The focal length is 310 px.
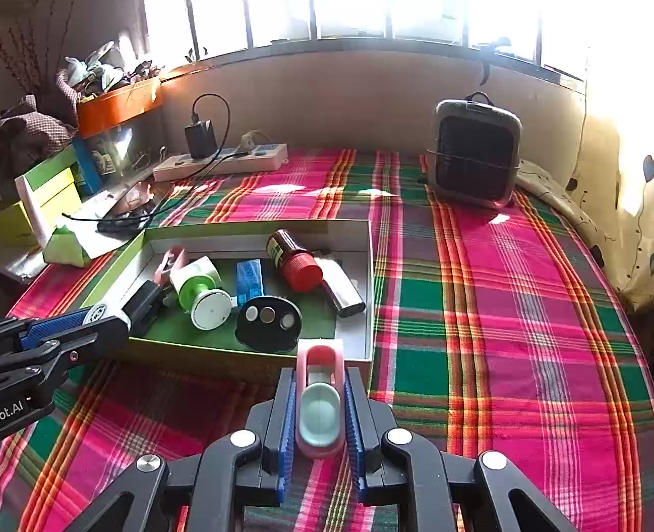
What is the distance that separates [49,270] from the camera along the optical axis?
0.326 meters

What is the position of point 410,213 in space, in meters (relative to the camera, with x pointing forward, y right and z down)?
(0.357, 0.099, -0.063)

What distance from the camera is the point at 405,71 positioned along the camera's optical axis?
471 mm

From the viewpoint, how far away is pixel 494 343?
20.4cm

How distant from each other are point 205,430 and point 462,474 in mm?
160

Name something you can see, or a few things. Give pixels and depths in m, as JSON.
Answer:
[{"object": "pale green insert", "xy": [319, 405], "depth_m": 0.098}, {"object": "plaid cloth", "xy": [495, 314], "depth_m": 0.228}]

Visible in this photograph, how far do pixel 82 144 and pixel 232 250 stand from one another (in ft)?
1.824

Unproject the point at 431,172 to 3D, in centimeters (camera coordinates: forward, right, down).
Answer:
(38.1, 13.7, -12.5)

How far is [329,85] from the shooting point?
0.524 metres

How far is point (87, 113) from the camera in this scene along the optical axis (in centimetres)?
44.4

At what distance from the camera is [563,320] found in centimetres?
21.6

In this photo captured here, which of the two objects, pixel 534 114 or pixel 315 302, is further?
pixel 534 114

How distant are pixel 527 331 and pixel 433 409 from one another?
112 mm

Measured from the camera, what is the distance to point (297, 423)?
0.314ft

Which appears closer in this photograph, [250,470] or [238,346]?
[250,470]

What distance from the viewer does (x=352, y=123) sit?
0.556 m

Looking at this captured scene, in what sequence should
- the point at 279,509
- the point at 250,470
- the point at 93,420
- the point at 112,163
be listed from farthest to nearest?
the point at 112,163
the point at 93,420
the point at 279,509
the point at 250,470

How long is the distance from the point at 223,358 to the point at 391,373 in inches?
4.27
